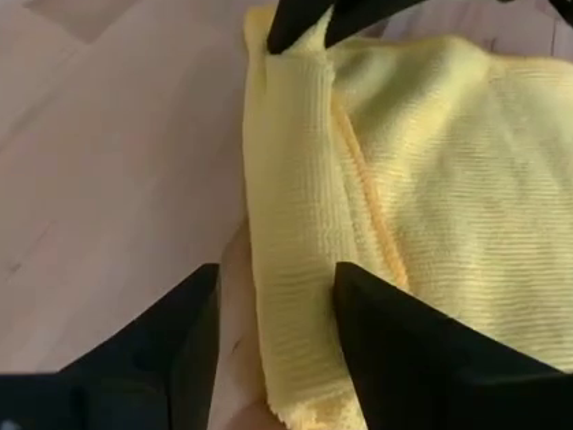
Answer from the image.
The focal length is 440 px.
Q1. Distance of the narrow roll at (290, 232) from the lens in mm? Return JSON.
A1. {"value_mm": 130}

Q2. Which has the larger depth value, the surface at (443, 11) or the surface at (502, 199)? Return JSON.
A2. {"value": "surface at (443, 11)"}

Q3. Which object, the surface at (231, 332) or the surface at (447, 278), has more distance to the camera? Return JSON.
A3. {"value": "surface at (447, 278)"}

